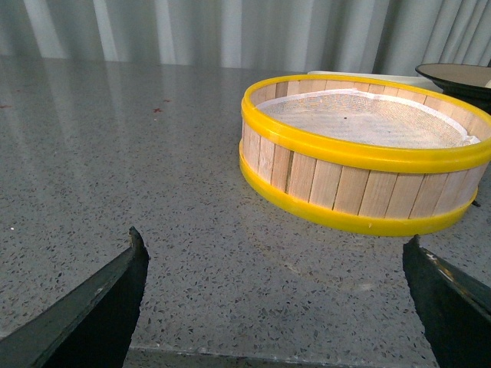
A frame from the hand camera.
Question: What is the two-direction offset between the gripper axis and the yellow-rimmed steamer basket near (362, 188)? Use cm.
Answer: right: 7.0, down: 3.3

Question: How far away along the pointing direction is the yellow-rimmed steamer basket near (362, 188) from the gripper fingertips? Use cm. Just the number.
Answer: 10.0

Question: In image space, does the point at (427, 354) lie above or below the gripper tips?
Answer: below

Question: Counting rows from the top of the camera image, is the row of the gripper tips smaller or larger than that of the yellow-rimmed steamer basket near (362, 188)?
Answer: larger

